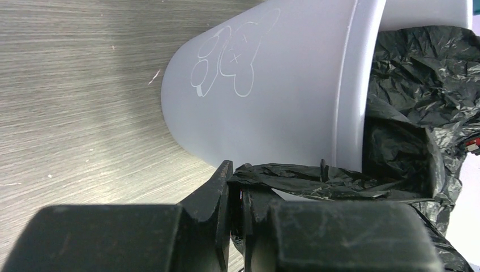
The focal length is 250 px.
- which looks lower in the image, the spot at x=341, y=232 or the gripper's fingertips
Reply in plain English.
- The spot at x=341, y=232 is lower in the image.
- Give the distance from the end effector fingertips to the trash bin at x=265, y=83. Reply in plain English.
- Distance from the fingertips to the trash bin at x=265, y=83: 0.056 m.
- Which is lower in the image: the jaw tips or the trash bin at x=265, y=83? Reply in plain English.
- The jaw tips are lower in the image.
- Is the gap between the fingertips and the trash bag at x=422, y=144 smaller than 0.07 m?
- No.
